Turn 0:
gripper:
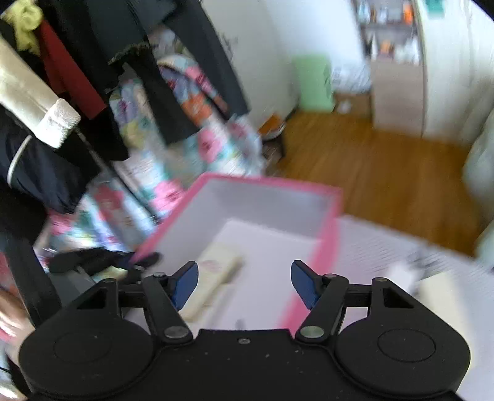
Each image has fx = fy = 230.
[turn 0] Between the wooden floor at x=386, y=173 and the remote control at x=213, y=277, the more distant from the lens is the wooden floor.
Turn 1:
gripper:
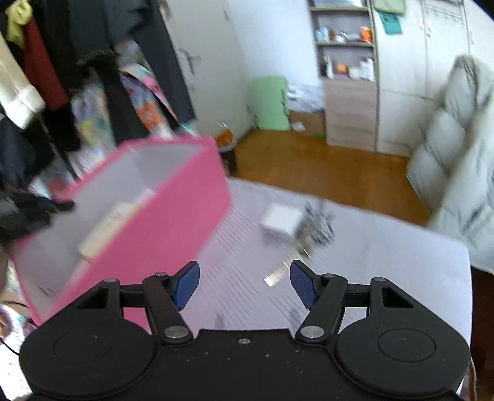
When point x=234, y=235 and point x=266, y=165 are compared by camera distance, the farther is point x=266, y=165.
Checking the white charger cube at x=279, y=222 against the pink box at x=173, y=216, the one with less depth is the pink box.
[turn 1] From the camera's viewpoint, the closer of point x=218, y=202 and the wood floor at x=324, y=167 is point x=218, y=202.
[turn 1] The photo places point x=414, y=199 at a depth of 48 in.
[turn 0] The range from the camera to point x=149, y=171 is 31 in.
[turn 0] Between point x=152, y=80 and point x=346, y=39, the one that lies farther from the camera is point x=346, y=39.
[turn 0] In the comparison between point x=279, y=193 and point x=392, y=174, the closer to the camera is point x=279, y=193.
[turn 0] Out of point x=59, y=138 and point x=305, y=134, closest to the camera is point x=59, y=138.
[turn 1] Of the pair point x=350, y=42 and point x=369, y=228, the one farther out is point x=350, y=42.
